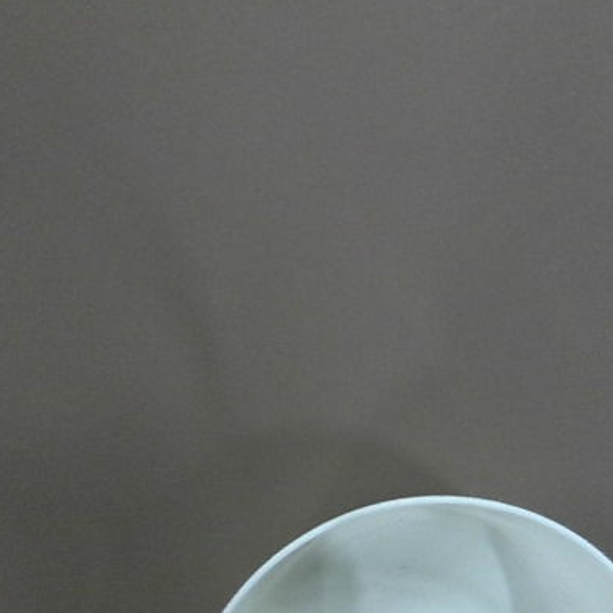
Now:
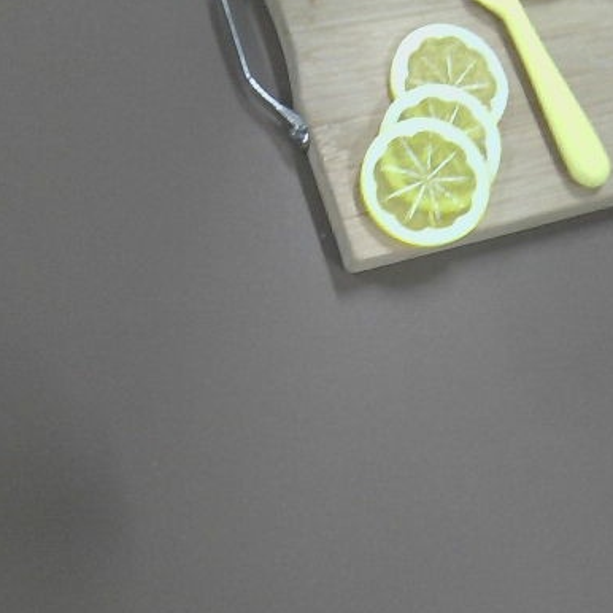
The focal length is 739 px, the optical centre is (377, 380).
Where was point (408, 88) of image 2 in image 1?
out of view
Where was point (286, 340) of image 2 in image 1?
out of view
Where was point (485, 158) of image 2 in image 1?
out of view
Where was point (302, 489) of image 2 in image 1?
out of view
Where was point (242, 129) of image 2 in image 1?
out of view
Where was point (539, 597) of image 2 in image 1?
out of view
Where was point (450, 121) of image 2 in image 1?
out of view
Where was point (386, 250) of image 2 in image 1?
out of view
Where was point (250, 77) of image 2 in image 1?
out of view
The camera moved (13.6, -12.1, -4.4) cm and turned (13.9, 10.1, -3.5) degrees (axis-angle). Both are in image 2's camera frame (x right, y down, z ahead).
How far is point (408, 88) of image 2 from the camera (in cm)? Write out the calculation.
Match in image 1: out of view, so can't triangulate
Depth by eye ≈ 33.8 cm
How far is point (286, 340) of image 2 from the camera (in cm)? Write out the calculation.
Match in image 1: out of view, so can't triangulate
Depth by eye ≈ 32.3 cm
